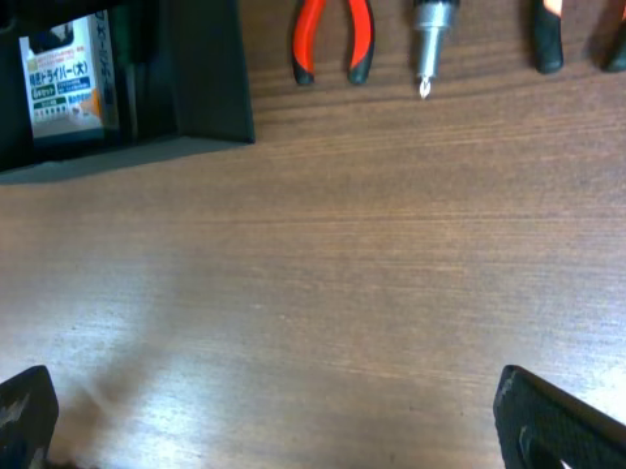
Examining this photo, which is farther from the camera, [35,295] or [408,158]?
[35,295]

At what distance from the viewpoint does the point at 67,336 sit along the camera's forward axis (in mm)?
382

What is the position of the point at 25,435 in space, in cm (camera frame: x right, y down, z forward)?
(-5.4, 3.8, 7.5)

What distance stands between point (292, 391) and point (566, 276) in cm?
19.4

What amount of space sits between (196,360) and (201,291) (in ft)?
0.194

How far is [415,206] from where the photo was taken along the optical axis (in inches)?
10.62

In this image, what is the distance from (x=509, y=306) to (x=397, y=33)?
0.178 metres

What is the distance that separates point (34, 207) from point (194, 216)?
0.583 ft

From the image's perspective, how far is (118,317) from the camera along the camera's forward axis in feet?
1.177

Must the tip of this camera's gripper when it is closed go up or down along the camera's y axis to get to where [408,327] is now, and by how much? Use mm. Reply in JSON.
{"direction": "down", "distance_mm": 26}

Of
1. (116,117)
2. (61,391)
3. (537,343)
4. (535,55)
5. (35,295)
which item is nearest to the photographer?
(61,391)

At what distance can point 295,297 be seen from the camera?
304 millimetres

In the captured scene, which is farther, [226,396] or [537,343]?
[226,396]

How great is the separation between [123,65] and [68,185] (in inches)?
4.64

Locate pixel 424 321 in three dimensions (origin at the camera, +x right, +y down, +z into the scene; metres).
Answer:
(0.071, 0.056, 0.277)

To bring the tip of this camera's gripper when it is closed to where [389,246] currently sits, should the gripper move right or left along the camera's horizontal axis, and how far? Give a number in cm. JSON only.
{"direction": "right", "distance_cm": 5.6}

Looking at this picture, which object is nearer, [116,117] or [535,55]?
[535,55]

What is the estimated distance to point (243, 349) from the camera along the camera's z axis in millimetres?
323

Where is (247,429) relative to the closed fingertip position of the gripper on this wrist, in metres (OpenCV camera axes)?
(-0.045, 0.120, 0.237)

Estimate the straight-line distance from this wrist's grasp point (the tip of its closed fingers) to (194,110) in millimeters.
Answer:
184

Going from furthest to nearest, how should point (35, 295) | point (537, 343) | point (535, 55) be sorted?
point (35, 295), point (537, 343), point (535, 55)

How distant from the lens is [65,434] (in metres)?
0.399

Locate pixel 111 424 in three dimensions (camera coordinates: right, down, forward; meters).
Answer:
(-0.187, 0.176, 0.378)

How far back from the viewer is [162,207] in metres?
0.329

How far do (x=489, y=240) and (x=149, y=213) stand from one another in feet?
0.819

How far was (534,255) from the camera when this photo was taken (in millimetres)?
253

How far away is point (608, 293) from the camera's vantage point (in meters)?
0.245
